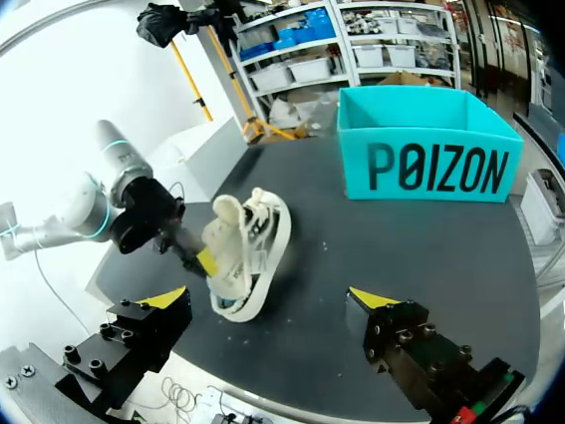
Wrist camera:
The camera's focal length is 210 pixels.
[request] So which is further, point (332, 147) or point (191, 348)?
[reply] Point (332, 147)
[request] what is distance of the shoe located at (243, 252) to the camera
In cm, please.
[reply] About 29.6 cm
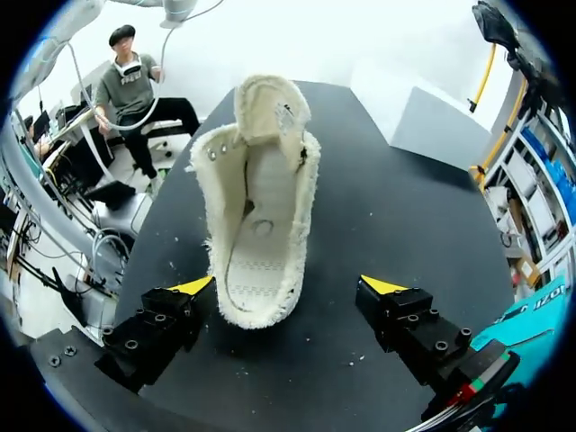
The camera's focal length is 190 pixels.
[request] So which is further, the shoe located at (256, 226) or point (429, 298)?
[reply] The shoe located at (256, 226)
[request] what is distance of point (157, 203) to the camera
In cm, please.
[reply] About 21.2 cm
